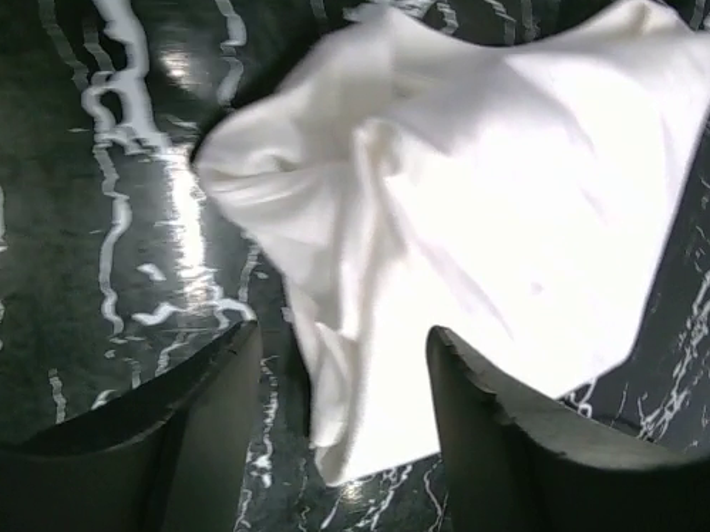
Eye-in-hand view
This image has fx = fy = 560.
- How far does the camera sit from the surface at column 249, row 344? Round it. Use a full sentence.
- The surface at column 249, row 344 sits 13 cm from the camera.
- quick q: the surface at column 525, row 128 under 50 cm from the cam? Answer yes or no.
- Yes.
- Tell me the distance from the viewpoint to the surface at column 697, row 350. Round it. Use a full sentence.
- The surface at column 697, row 350 appears at a camera distance of 50 cm.
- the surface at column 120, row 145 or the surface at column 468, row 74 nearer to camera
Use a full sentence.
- Of the surface at column 120, row 145 and the surface at column 468, row 74, the shallower in depth is the surface at column 120, row 145.
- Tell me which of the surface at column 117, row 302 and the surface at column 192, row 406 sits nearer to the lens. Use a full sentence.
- When the surface at column 117, row 302 and the surface at column 192, row 406 are compared by distance to the camera, the closer is the surface at column 192, row 406.
